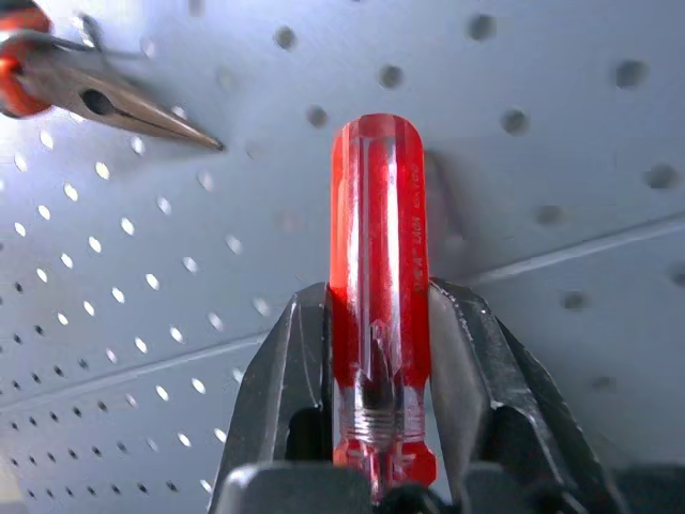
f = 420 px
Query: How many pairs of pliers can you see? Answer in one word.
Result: One
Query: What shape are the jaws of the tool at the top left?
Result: They are long and taper to a narrow point.
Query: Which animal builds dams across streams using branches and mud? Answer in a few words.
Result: The beaver
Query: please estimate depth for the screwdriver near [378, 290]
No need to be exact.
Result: I'd say 92 millimeters.
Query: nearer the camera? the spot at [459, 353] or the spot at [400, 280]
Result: The nearer one is the spot at [459, 353].
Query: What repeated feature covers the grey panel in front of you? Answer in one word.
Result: Holes
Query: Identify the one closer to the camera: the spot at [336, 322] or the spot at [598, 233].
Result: The spot at [336, 322], it seems.
